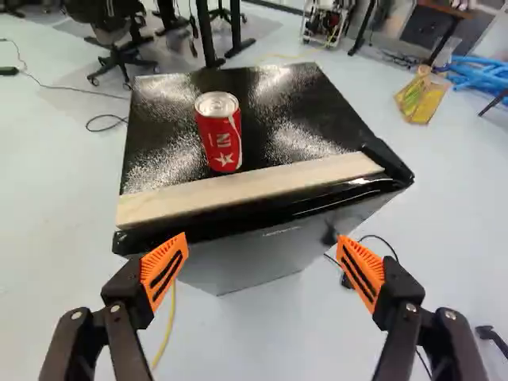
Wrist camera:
longest extent of the pale strip at pixel <193, 198>	41.7 cm
the red can at pixel <217, 107> aperture needed	5.8 cm
the red can at pixel <217, 107> camera depth	24.0 cm
approx. length of the red can at pixel <217, 107>	11.5 cm
depth at the white star at pixel <225, 159>	29.3 cm
lens-to-pale strip at pixel <193, 198> distance	28.4 cm
